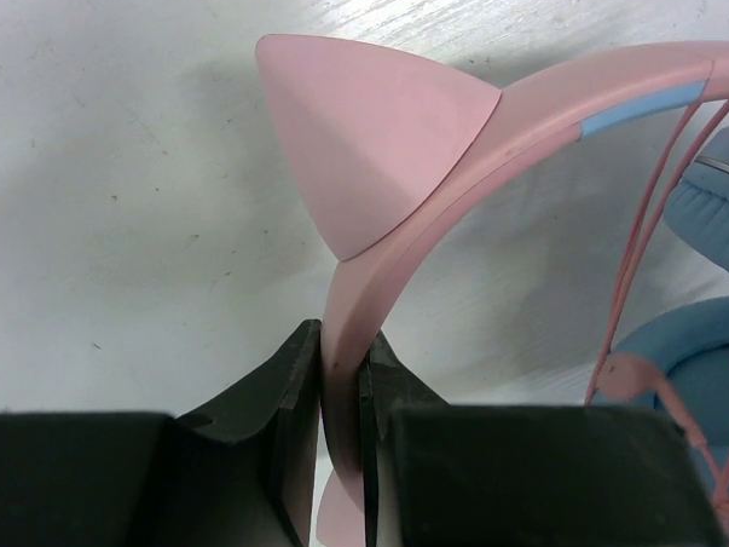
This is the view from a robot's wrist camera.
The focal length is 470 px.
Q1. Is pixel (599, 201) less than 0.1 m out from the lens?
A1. No.

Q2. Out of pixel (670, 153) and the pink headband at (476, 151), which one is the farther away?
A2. Pixel (670, 153) is more distant.

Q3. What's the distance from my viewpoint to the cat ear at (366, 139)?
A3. Around 0.099 m.

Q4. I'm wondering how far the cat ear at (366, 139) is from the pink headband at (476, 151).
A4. Around 0.023 m, point to point.

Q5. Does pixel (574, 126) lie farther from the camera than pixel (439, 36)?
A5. No.

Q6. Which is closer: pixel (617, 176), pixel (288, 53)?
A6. It looks like pixel (288, 53) is nearer.

